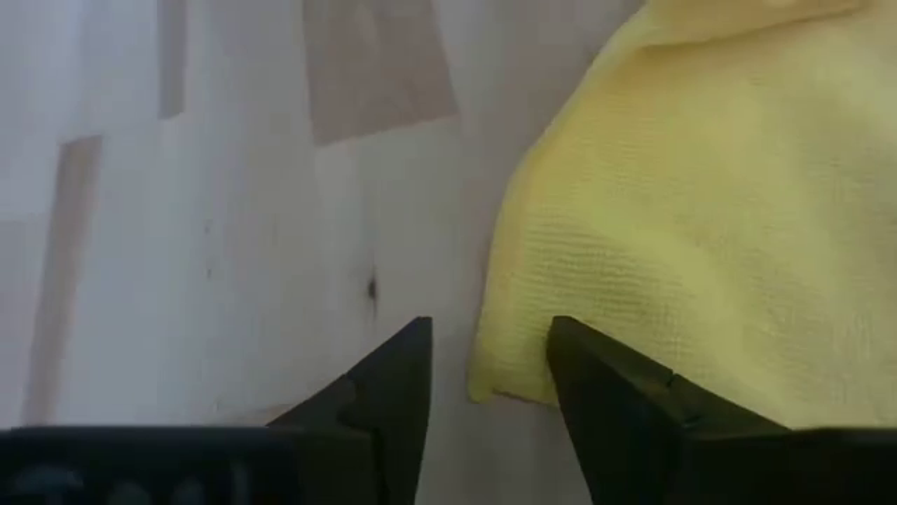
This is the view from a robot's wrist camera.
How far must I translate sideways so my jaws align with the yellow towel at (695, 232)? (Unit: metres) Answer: 0.045 to the right
